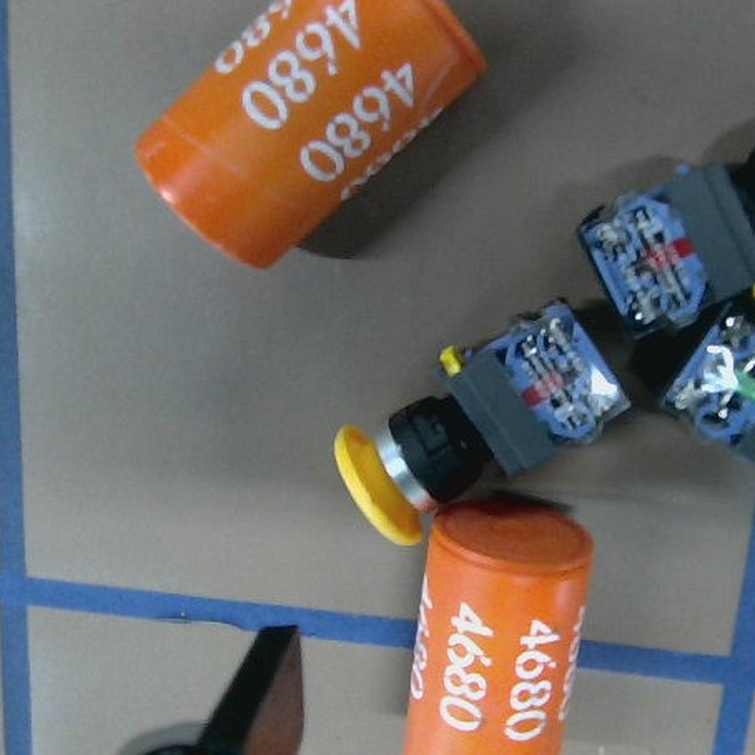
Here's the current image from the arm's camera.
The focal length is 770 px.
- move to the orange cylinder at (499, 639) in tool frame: Left by 0.7 cm; down by 1.8 cm; forward by 3.5 cm.
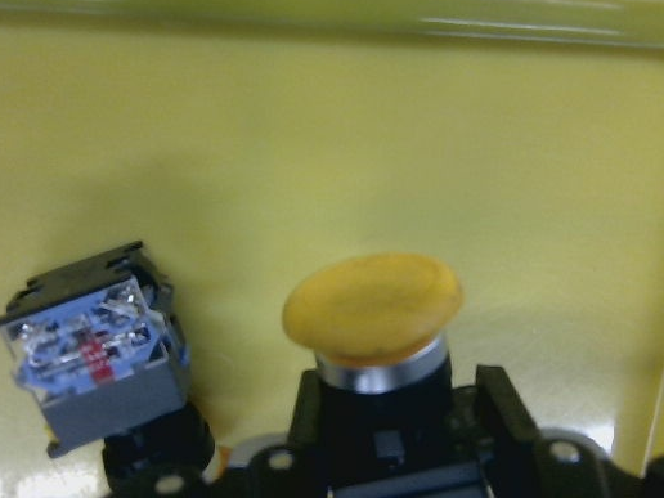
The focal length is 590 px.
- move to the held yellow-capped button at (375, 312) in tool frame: Left by 0.8 cm; up by 2.9 cm; back by 0.9 cm.
